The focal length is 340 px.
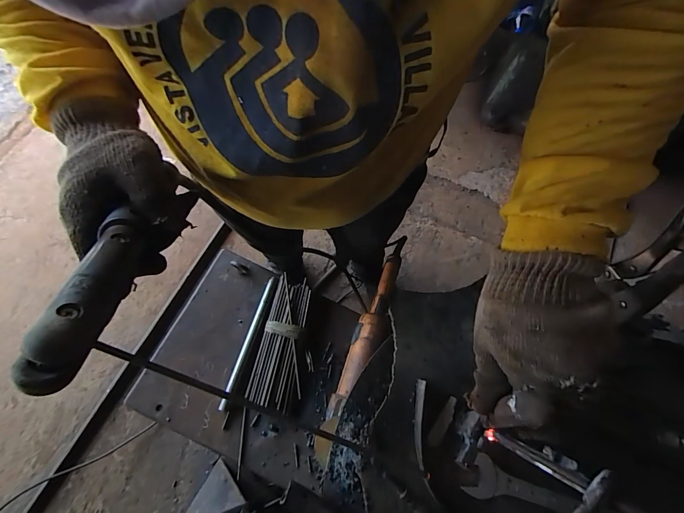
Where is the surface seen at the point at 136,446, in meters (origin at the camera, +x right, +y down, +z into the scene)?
(-0.601, 0.555, 0.985)

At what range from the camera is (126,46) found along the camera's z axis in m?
0.185

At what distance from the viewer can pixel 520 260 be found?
236 mm

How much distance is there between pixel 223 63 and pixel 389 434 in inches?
12.63

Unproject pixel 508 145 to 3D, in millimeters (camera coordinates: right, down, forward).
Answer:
(711, -473, 1437)

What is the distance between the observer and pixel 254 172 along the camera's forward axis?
0.810ft

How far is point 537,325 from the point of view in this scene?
0.743 feet

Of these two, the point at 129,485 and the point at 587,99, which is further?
the point at 129,485

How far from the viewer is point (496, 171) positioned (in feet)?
4.653

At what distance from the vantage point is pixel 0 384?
1099 millimetres

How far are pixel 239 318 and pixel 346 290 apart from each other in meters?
0.593

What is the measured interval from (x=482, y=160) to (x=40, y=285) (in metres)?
1.765

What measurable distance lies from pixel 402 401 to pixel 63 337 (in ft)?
0.875

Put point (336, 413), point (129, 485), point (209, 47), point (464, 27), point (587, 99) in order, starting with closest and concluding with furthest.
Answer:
point (464, 27) < point (209, 47) < point (587, 99) < point (336, 413) < point (129, 485)

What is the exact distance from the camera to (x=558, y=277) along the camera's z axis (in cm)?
22.9

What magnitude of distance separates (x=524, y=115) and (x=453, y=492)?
147.9 centimetres

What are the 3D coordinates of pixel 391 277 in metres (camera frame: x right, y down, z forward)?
(0.096, 0.041, 0.652)

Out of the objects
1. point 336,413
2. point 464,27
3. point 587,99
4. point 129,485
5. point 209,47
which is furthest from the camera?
point 129,485

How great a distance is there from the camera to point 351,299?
118.9cm

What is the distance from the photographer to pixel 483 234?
1.326m

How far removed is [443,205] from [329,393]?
0.964m

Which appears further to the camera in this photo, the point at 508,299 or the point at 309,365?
the point at 309,365

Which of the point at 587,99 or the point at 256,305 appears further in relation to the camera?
the point at 256,305
